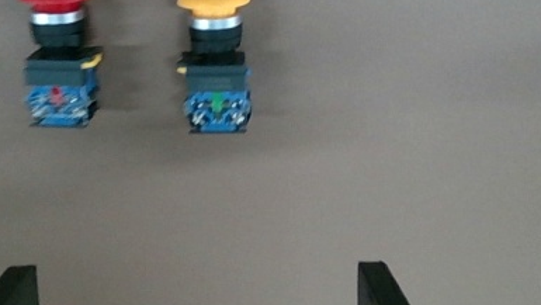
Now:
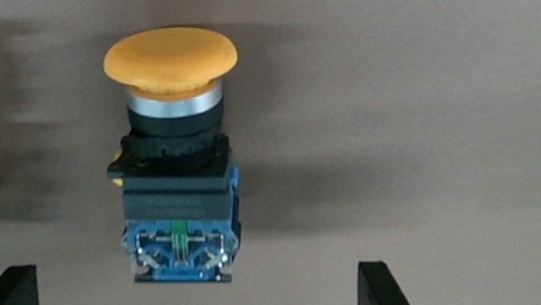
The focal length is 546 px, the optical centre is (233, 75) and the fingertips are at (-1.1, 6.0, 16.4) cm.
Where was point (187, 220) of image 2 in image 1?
[221, 92]
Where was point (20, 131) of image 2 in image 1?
[119, 51]
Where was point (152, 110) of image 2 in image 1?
[203, 25]
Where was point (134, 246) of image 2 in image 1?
[190, 110]
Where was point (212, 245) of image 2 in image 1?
[235, 109]
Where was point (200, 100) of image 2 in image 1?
[230, 20]
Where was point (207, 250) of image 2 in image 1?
[232, 113]
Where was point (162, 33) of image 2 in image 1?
out of view
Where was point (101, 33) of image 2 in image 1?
out of view
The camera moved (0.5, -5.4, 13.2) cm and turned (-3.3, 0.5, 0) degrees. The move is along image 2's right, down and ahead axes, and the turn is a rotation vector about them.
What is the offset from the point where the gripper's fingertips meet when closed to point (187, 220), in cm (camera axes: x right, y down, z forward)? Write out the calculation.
In image 1: (221, 92)
Lens distortion: small
Without the rotation = (221, 92) rotated by (3.3, -0.5, 0) degrees = (216, 61)
Shift in y = 61 - 220 = -159 px
Pixels from centre = 61 - 75 = -14 px
Depth = (focal length * move down - pixels from centre * move ahead) / shift = (546 * (-5.4) - (-14) * 13.2) / (-159) = (-2948.4 - (-184.8)) / (-159) = -2763.6 / (-159) = 17.4 cm
Right of the camera = (x - centre x) * depth / focal length = (187 - 233) * 17.4 / 546 = -1.5 cm
Down from the camera = (y - centre y) * depth / focal length = (220 - 75) * 17.4 / 546 = 4.6 cm
Offset = (right, down, depth) - fingertips = (-1.5, 4.6, 17.4) - (-1.1, 6.0, 16.4) = (-0.4, -1.4, 1.0) cm
Between the fingers? maybe
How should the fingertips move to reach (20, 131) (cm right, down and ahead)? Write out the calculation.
In image 1: (119, 51)
Lens distortion: small
Without the rotation = (119, 51) rotated by (3.3, -0.5, 0) degrees = (114, 19)
Shift in y = 19 - 131 = -112 px
Pixels from centre = 19 - 75 = -56 px
Depth = (focal length * move down - pixels from centre * move ahead) / shift = (546 * (-5.4) - (-56) * 13.2) / (-112) = (-2948.4 - (-739.2)) / (-112) = -2209.2 / (-112) = 19.7 cm
Right of the camera = (x - centre x) * depth / focal length = (20 - 233) * 19.7 / 546 = -7.7 cm
Down from the camera = (y - centre y) * depth / focal length = (131 - 75) * 19.7 / 546 = 2.0 cm
Offset = (right, down, depth) - fingertips = (-7.7, 2.0, 19.7) - (-1.1, 6.0, 16.4) = (-6.6, -4.0, 3.3) cm
Between the fingers? no
